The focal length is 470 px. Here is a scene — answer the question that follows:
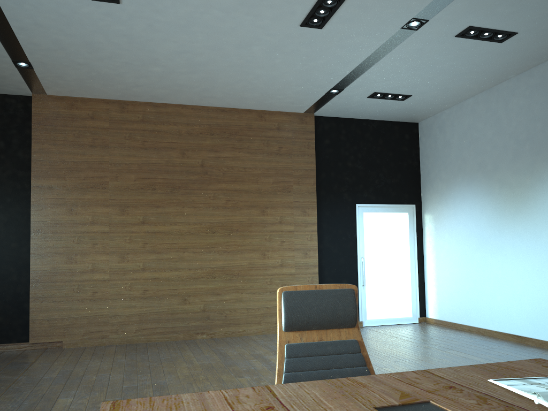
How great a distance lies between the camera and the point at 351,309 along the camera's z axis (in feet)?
7.31

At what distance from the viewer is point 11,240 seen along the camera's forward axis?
684cm

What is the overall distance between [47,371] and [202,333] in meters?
2.47

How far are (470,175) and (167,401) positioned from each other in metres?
7.08

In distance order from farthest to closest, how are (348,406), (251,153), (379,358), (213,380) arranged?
1. (251,153)
2. (379,358)
3. (213,380)
4. (348,406)

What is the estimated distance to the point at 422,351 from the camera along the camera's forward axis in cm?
609

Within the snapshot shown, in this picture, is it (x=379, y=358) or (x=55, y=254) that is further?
(x=55, y=254)

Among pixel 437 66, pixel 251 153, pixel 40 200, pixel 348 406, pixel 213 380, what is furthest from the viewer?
pixel 251 153

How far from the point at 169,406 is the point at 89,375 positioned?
4.20 metres

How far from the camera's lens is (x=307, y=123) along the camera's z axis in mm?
8155

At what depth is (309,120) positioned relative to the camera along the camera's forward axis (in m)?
8.17

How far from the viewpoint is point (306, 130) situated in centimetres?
814

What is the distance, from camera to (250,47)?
557 centimetres

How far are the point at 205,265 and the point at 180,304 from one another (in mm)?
720

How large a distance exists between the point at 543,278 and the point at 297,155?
4098mm

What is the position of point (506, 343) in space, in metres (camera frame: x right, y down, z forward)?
(3.19, 1.60, 6.51)

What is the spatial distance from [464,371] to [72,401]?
363cm

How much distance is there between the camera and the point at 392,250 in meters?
8.60

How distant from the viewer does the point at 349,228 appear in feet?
27.4

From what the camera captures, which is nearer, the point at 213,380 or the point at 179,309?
the point at 213,380

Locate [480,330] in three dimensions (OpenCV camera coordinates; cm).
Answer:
(317, 159, 728)

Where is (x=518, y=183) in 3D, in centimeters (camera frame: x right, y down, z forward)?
(340, -61, 660)

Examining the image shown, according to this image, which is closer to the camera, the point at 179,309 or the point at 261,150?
the point at 179,309
